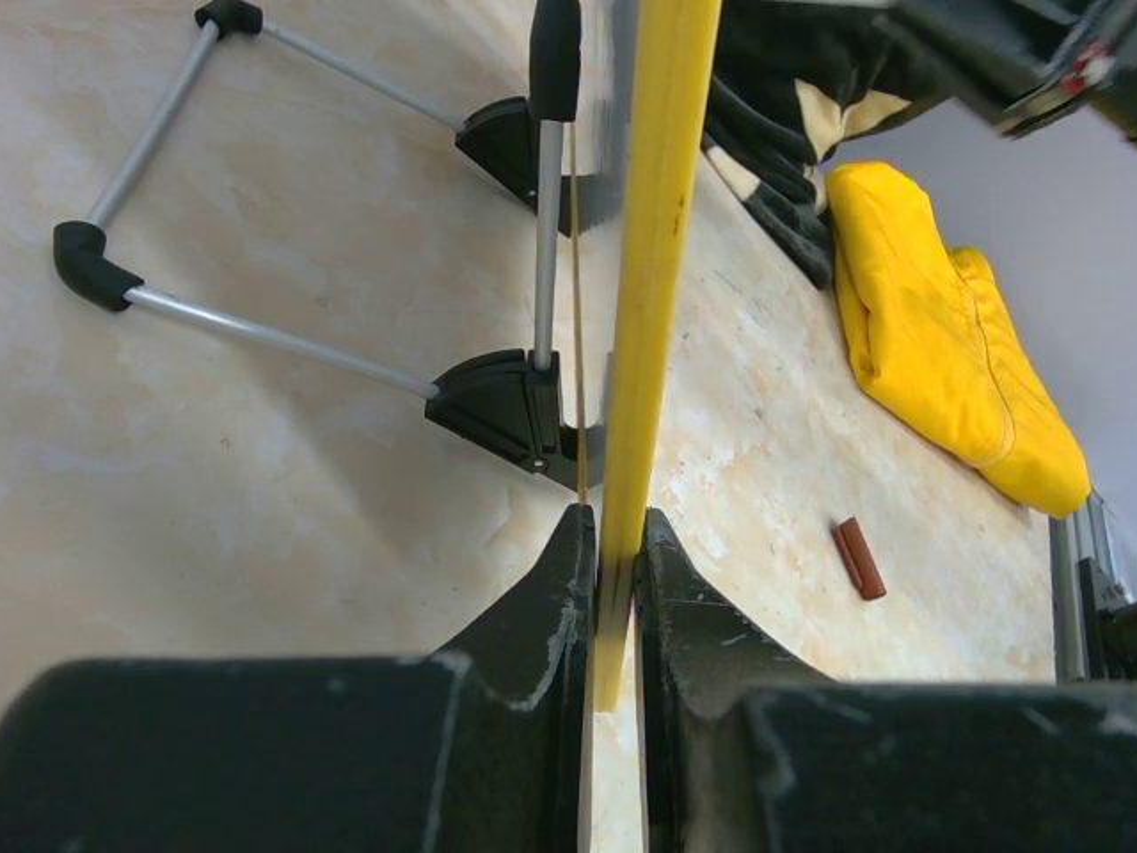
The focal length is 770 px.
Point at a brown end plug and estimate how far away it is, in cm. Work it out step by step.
Location: (846, 534)
Opposite edges: (842, 523), (875, 600)
Apparent size = sqrt((875 - 842)^2 + (600 - 523)^2) = 84 px
Real size: about 4.0 cm
Depth = focal length * real size / apparent size = 770 * 4.0 / 84 = 36.7 cm
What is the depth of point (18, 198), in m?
0.192
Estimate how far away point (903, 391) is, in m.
0.524
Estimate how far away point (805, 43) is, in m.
0.545
